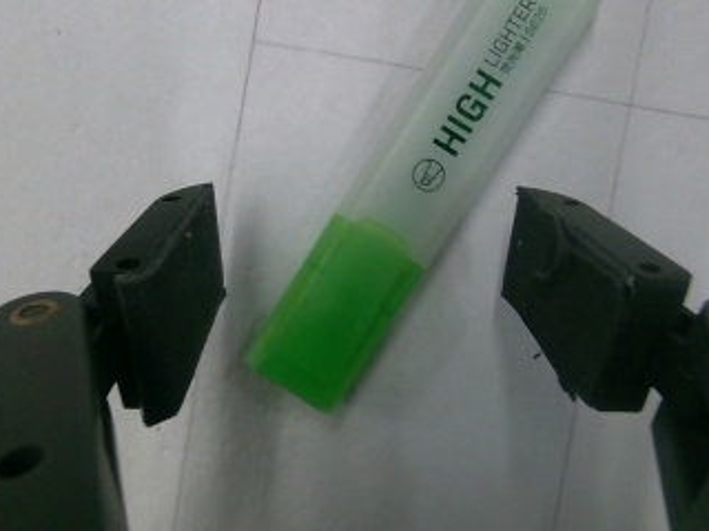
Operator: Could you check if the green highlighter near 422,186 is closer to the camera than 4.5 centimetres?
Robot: No
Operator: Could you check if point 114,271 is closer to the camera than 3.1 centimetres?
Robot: No
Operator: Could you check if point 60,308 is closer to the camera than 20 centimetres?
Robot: Yes
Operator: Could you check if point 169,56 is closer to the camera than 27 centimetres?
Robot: Yes
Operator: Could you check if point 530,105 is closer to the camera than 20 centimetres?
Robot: Yes
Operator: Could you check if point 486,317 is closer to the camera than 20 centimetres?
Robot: Yes
